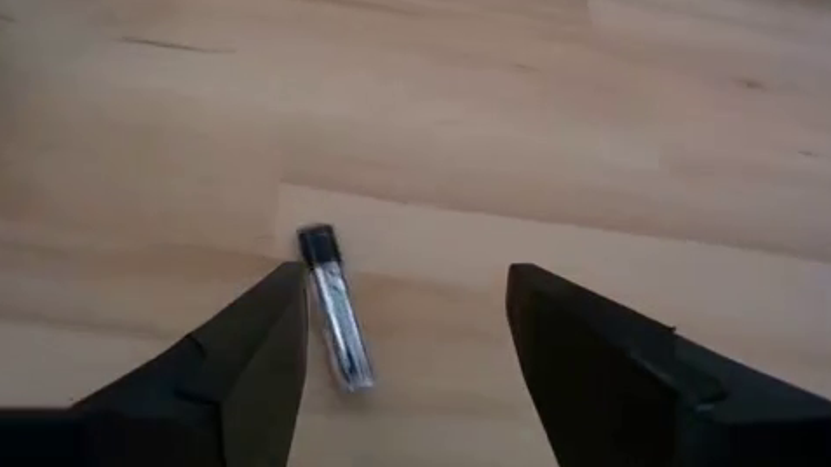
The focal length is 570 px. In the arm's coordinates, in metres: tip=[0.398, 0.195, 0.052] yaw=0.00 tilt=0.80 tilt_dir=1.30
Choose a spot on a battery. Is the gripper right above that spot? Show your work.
Battery: at (333, 305)
Going straight down, the gripper lands at: (352, 327)
Gap right in the picture ≈ -0.005 m
Gap up in the picture ≈ 0.005 m
Picture right, in the arm's axes = (cos(yaw), sin(yaw)) = (cos(0.00), sin(0.00)) = (1.000, 0.000)
Picture up, in the arm's axes = (-sin(yaw), cos(yaw)) = (0.000, 1.000)
Move = gap right × picture right + gap up × picture up = -0.005 × (1.000, 0.000) + 0.005 × (0.000, 1.000) = (-0.005, 0.005) m
New position = tip + move = (0.398, 0.195) + (-0.005, 0.005) = (0.393, 0.200) m
Length of the move = √((-0.005)² + 0.005²) = 0.007 m
Lined up (within 0.02 m)? 0.007 < 0.02, so yes
